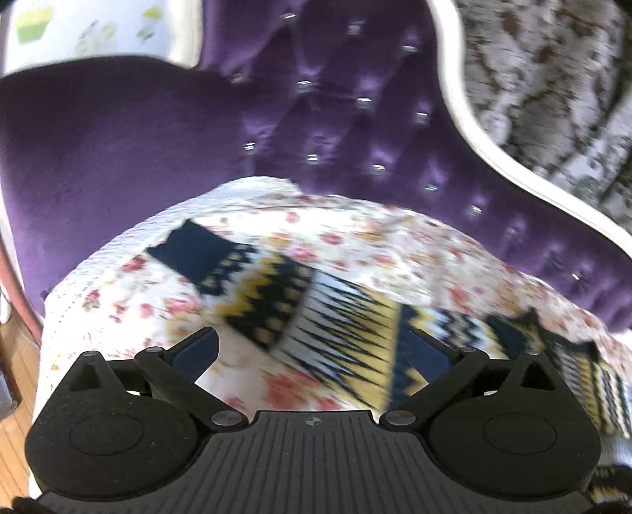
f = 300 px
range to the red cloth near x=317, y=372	Red cloth not visible.
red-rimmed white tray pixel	Not in view.
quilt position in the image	x=130, y=316
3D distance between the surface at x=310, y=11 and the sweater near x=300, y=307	38.9 cm.
